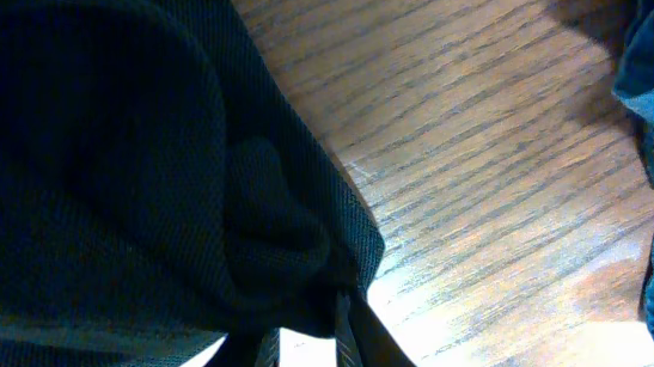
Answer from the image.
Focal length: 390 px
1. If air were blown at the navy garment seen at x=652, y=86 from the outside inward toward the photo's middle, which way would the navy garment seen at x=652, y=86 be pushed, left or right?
left
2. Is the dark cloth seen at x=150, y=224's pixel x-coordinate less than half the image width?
yes
